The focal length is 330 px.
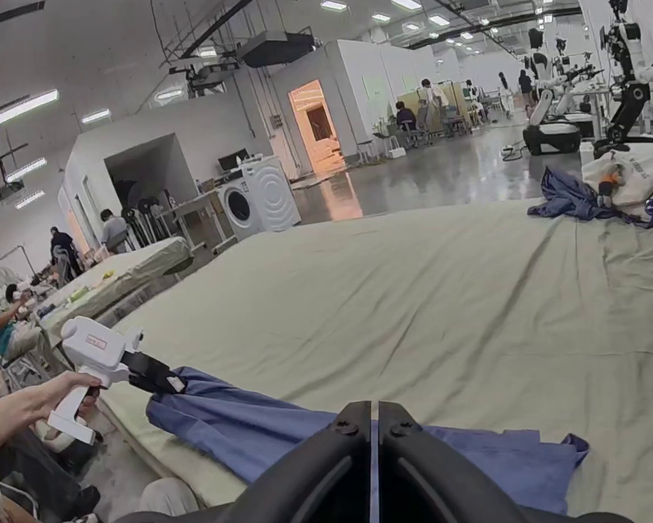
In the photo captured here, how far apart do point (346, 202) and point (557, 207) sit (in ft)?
11.143

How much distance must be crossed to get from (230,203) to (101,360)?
3.364 meters

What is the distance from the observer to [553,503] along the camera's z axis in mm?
206

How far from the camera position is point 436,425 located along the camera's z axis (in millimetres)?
373

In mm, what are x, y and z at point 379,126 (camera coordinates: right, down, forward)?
(1123, -3036, 6904)

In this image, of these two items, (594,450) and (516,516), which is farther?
(594,450)

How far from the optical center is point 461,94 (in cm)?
616.6

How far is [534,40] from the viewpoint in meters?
2.816

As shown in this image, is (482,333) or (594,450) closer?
(594,450)

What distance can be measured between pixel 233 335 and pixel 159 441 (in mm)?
341

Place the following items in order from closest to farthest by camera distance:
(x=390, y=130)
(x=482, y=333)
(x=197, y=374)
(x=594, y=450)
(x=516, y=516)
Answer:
(x=516, y=516) < (x=594, y=450) < (x=482, y=333) < (x=197, y=374) < (x=390, y=130)

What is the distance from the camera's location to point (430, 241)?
0.927 metres

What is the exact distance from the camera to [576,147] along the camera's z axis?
2.956 metres

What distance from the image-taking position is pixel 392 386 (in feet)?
1.538

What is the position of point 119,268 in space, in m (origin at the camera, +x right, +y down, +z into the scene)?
(-1.534, 0.044, 2.139)

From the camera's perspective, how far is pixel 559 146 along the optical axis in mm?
3077

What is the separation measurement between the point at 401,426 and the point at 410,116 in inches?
295.60

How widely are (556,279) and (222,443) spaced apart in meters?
0.671

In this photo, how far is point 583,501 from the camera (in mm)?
195

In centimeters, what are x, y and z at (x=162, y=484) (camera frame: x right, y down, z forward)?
(-27.9, 35.2, 41.2)

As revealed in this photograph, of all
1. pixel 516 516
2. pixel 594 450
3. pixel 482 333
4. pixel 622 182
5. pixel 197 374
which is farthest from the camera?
pixel 622 182

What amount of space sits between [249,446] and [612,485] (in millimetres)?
475
